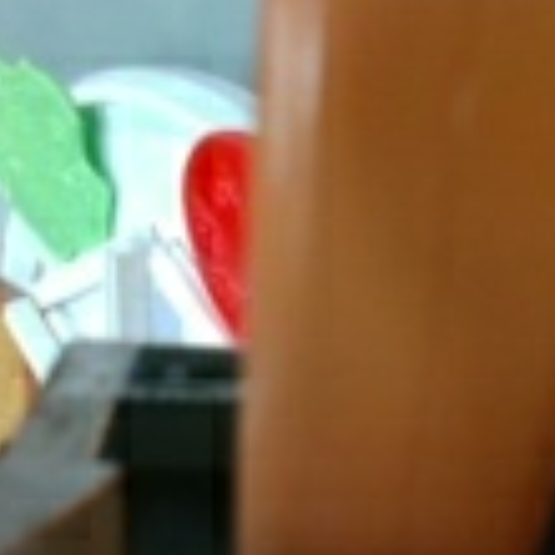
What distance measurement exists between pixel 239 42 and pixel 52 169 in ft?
0.33

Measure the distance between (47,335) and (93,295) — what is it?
2.3 cm

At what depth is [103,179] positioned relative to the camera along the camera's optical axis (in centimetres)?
24.8

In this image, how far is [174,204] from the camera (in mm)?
226

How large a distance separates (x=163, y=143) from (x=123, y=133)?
0.02 m

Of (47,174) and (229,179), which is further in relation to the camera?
(47,174)

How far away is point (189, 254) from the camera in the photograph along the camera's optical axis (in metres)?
0.22

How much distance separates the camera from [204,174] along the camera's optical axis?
0.19 meters

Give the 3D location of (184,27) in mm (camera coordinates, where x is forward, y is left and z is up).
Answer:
(343, 41, 110)

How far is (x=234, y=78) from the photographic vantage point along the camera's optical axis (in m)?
0.32

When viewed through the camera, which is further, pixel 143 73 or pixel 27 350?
pixel 27 350

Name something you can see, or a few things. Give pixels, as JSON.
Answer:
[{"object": "tan-orange slab", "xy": [411, 280]}]

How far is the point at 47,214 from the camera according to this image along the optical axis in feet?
0.90

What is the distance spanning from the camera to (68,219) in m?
0.27

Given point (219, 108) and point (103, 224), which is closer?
point (219, 108)

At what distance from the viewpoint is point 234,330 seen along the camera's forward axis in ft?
0.68

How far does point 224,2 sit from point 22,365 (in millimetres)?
169

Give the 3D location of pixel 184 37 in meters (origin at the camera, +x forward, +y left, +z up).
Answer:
(0.344, 0.041, 0.105)
